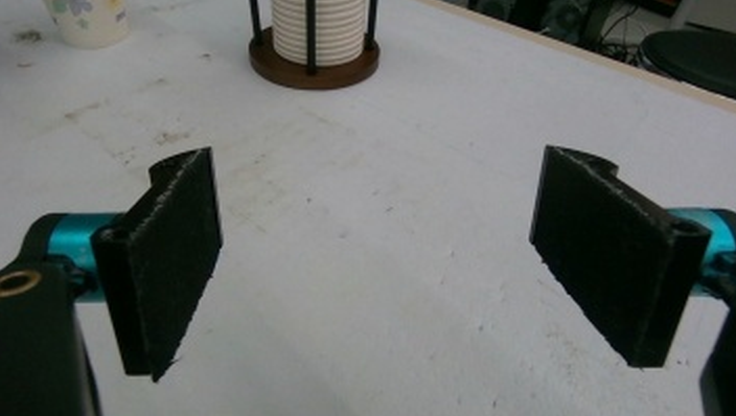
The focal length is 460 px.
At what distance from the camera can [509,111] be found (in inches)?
13.31

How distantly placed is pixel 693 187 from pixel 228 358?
0.947ft

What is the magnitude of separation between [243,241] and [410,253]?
0.084 metres

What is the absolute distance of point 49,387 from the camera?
4.9 cm

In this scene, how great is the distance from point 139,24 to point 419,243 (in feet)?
1.128

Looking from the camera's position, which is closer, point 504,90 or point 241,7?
point 504,90

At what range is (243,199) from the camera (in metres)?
0.248

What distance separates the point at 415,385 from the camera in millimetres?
181

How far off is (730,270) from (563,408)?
0.124 metres

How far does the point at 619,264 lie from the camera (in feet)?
0.273

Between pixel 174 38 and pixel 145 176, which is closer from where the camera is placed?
pixel 145 176

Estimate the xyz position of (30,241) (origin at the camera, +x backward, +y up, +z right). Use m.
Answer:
(-0.079, -0.006, -0.062)

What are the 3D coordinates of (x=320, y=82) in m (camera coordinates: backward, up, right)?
(-0.334, 0.093, -0.035)

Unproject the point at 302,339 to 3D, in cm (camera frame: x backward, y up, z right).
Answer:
(-19.1, -5.5, -2.8)

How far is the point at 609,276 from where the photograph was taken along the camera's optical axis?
86mm

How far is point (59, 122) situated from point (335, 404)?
0.257 meters

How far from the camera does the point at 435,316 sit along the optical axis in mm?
205

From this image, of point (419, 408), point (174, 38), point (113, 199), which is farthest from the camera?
point (174, 38)

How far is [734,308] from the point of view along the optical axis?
71 millimetres

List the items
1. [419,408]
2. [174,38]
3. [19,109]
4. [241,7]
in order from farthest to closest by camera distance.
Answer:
[241,7], [174,38], [19,109], [419,408]

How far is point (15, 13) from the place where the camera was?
0.398 m

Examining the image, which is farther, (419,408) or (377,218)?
(377,218)
